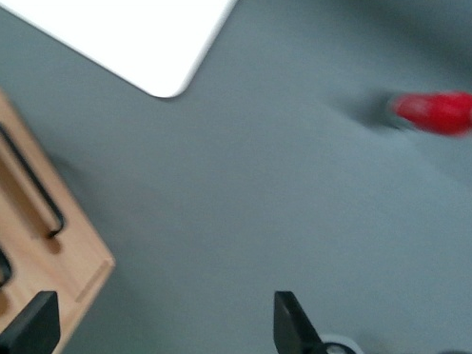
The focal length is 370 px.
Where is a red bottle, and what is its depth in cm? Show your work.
Pixel: (450, 112)
Edge pixels: (436, 93), (436, 132)
Size in the image = 132 − 93 = 39 px
Real size ≈ 4.5 cm
Depth = focal length × real size / size in the image = 370 × 4.5 / 39 = 42.7 cm
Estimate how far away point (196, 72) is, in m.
0.546
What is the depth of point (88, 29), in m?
0.542
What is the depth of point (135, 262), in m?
0.608
